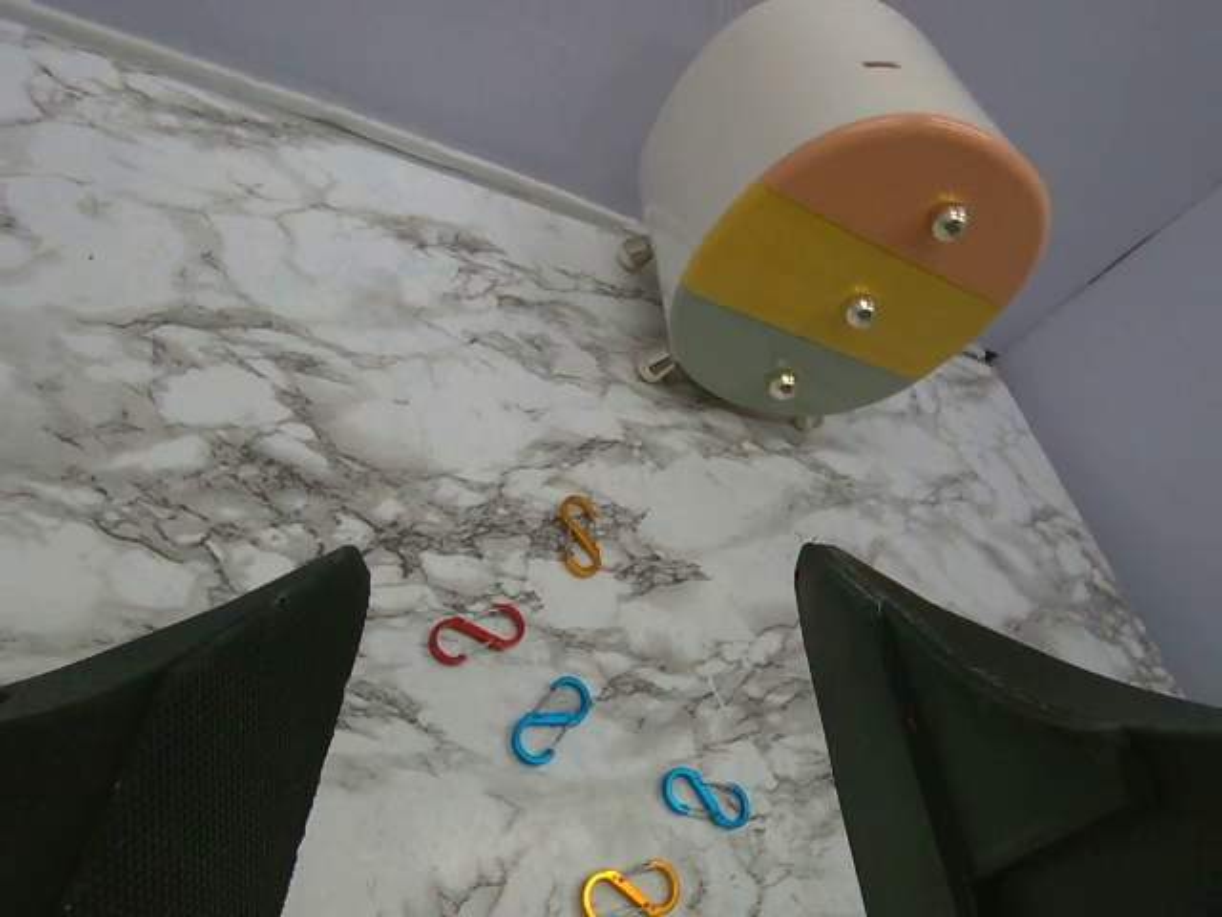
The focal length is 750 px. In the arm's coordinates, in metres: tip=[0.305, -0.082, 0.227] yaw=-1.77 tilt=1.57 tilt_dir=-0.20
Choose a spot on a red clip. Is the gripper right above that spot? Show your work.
Red clip: pixel (455, 621)
Going straight down, the gripper lands at: (332, 823)
Gap right in the image ≈ 0.037 m
Gap up in the image ≈ 0.095 m
Image right, in the arm's axes = (cos(yaw), sin(yaw)) = (cos(-1.77), sin(-1.77)) = (-0.198, -0.980)
Image up, in the arm's axes = (-sin(yaw), cos(yaw)) = (0.980, -0.198)
Move = gap right × image right + gap up × image up = 0.037 × (-0.198, -0.980) + 0.095 × (0.980, -0.198) = (0.086, -0.055) m
Goal = tip + move = (0.305, -0.082) + (0.086, -0.055) = (0.391, -0.137) m
Length of the move = √(0.086² + (-0.055)²) = 0.102 m
Lined up (within 0.02 m)? 0.102 ≥ 0.02, so no
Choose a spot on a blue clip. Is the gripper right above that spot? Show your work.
Blue clip: pixel (537, 717)
Going straight down, the gripper lands at: (332, 823)
Gap right in the image ≈ 0.083 m
Gap up in the image ≈ 0.057 m
Image right, in the arm's axes = (cos(yaw), sin(yaw)) = (cos(-1.77), sin(-1.77)) = (-0.198, -0.980)
Image up, in the arm's axes = (-sin(yaw), cos(yaw)) = (0.980, -0.198)
Move = gap right × image right + gap up × image up = 0.083 × (-0.198, -0.980) + 0.057 × (0.980, -0.198) = (0.039, -0.093) m
Goal = tip + move = (0.305, -0.082) + (0.039, -0.093) = (0.344, -0.175) m
Length of the move = √(0.039² + (-0.093)²) = 0.101 m
Lined up (within 0.02 m)? 0.101 ≥ 0.02, so no
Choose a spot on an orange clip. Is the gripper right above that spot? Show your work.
Orange clip: pixel (579, 535)
Going straight down, the gripper lands at: (332, 823)
Gap right in the image ≈ 0.102 m
Gap up in the image ≈ 0.166 m
Image right, in the arm's axes = (cos(yaw), sin(yaw)) = (cos(-1.77), sin(-1.77)) = (-0.198, -0.980)
Image up, in the arm's axes = (-sin(yaw), cos(yaw)) = (0.980, -0.198)
Move = gap right × image right + gap up × image up = 0.102 × (-0.198, -0.980) + 0.166 × (0.980, -0.198) = (0.142, -0.133) m
Goal = tip + move = (0.305, -0.082) + (0.142, -0.133) = (0.447, -0.215) m
Length of the move = √(0.142² + (-0.133)²) = 0.195 m
Lined up (within 0.02 m)? 0.195 ≥ 0.02, so no
